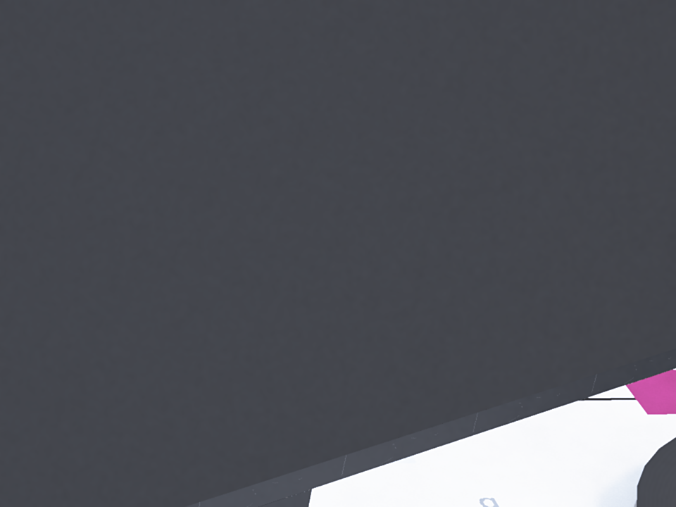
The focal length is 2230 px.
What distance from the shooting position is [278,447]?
777mm

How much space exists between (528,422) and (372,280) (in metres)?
0.415

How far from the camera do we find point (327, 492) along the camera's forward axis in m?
1.075

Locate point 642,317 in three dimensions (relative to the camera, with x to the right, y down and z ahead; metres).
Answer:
(0.122, 0.026, 0.894)

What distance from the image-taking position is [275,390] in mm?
762

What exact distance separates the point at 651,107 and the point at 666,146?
0.024 metres

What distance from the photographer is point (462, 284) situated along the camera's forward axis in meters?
0.805

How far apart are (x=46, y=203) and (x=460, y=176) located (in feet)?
0.584

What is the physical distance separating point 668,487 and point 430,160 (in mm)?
394

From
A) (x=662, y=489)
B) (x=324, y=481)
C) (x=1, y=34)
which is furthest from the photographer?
(x=662, y=489)

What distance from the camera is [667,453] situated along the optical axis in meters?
1.127

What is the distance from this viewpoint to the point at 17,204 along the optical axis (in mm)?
646

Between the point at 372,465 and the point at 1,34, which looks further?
the point at 372,465

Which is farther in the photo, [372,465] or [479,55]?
[372,465]

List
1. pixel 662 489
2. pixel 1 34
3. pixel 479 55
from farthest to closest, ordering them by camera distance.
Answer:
pixel 662 489 → pixel 479 55 → pixel 1 34

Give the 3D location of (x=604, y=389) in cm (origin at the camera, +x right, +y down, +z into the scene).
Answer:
(10.8, 5.5, 90.0)

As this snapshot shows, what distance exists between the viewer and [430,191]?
0.769 meters

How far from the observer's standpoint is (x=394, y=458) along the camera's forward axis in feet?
2.710

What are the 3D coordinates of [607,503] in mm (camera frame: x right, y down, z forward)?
(134, 124, 1108)

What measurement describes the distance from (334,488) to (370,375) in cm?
29.6

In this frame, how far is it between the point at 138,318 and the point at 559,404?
23.9cm

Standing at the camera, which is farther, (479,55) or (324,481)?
(324,481)

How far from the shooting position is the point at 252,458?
770 millimetres
